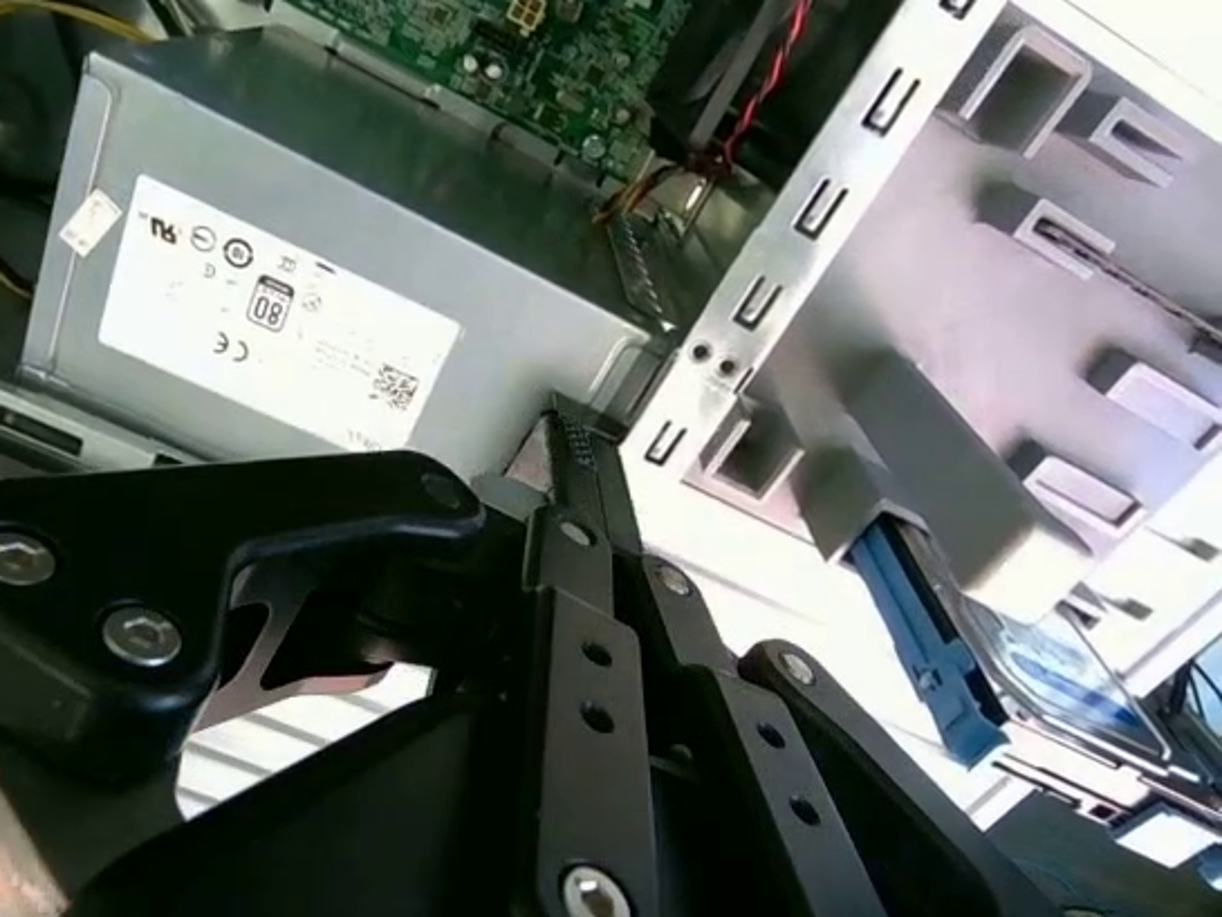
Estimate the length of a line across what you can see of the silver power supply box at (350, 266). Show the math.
True span ≈ 13.8 cm
Opposite edges: (57, 204), (656, 332)
Span in the image = √((656 − 57)² + (332 − 204)²) = 613 px
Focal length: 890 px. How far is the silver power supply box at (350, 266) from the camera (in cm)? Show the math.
Distance = focal length × true span ÷ span in the image = 890 × 13.8 ÷ 613 = 20.0 cm
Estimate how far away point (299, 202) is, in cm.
19.4
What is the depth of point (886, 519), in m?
0.36
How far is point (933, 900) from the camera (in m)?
0.09
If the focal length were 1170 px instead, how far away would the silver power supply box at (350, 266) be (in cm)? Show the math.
Distance = focal length × true span ÷ span in the image = 1170 × 13.8 ÷ 613 = 26.3 cm
